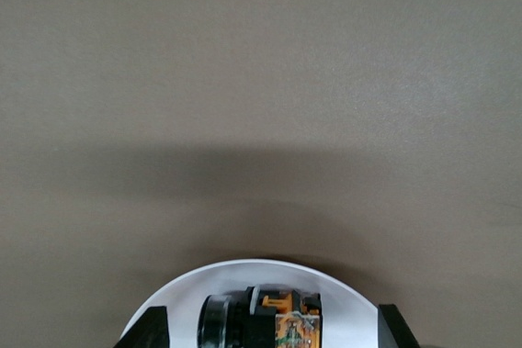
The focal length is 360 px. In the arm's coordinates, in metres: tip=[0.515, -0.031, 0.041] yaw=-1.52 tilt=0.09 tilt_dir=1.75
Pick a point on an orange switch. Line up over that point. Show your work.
Orange switch: pixel (261, 330)
Going straight down, the gripper lands at: (283, 277)
Error right in the image ~ -0.009 m
Error up in the image ~ -0.021 m
Image right, in the arm's axes = (cos(yaw), sin(yaw)) = (cos(-1.52), sin(-1.52)) = (0.051, -0.999)
Image up, in the arm's axes = (-sin(yaw), cos(yaw)) = (0.999, 0.051)
Move = error right * image right + error up * image up = -0.009 * (0.051, -0.999) + (-0.021) * (0.999, 0.051) = (-0.021, 0.008) m
New position = tip + move = (0.515, -0.031) + (-0.021, 0.008) = (0.494, -0.023) m
Length of the move = sqrt((-0.021)**2 + 0.008**2) = 0.022 m
Already lined up (within 0.02 m)? 0.022 >= 0.02, so no
